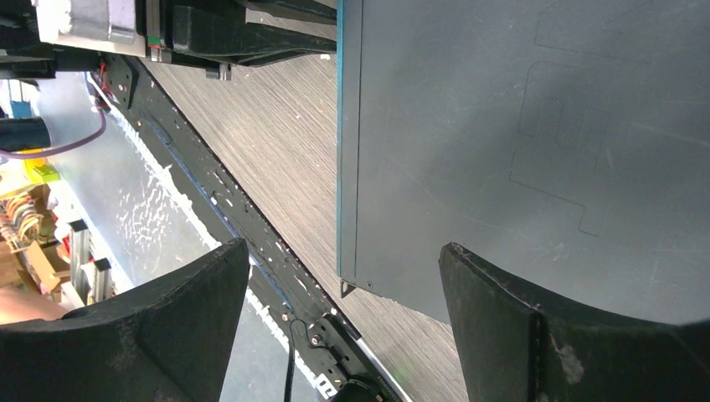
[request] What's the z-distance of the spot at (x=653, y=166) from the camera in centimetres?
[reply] The spot at (x=653, y=166) sits about 16 centimetres away.
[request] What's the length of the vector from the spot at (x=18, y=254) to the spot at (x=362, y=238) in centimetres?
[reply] Just about 422 centimetres.
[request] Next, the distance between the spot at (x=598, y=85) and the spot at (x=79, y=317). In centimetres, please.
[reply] The distance is about 21 centimetres.
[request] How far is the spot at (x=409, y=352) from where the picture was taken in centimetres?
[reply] Somewhere near 34 centimetres.
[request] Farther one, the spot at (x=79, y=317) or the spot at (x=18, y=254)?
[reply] It would be the spot at (x=18, y=254).
